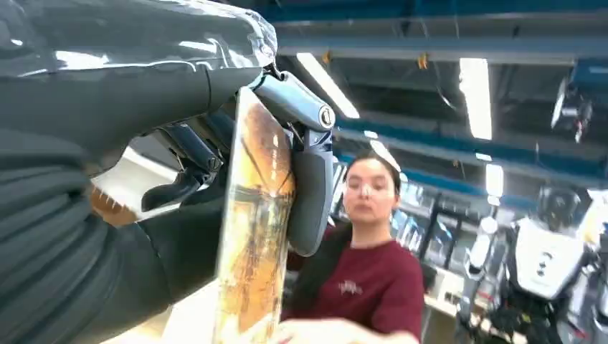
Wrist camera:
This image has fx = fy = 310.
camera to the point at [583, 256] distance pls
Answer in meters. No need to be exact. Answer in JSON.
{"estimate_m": 1.56}
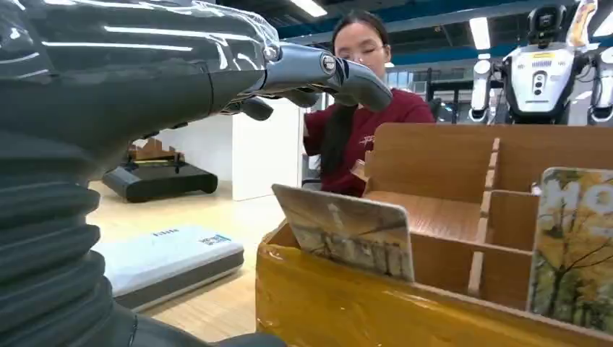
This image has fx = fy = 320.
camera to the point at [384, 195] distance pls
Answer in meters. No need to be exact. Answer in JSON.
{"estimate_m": 0.26}
